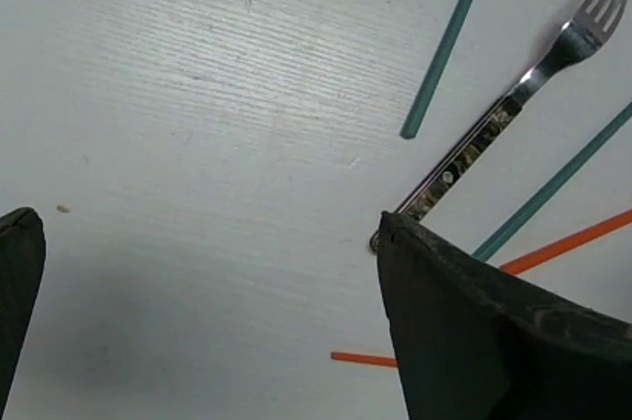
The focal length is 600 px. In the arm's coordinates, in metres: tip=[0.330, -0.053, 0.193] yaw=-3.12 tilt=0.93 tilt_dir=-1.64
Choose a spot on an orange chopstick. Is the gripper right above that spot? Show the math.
Orange chopstick: at (566, 244)
Where the gripper would land: (181, 200)
Error right in the picture ~ 0.222 m
Error up in the picture ~ -0.025 m
Picture right, in the arm's axes = (cos(yaw), sin(yaw)) = (cos(-3.12), sin(-3.12)) = (-1.000, -0.022)
Picture up, in the arm's axes = (-sin(yaw), cos(yaw)) = (0.022, -1.000)
Move = error right * picture right + error up * picture up = 0.222 * (-1.000, -0.022) + (-0.025) * (0.022, -1.000) = (-0.223, 0.020) m
Target = tip + move = (0.330, -0.053) + (-0.223, 0.020) = (0.107, -0.033) m
Length of the move = sqrt((-0.223)**2 + 0.020**2) = 0.224 m
Lined up (within 0.02 m)? 0.224 >= 0.02, so no
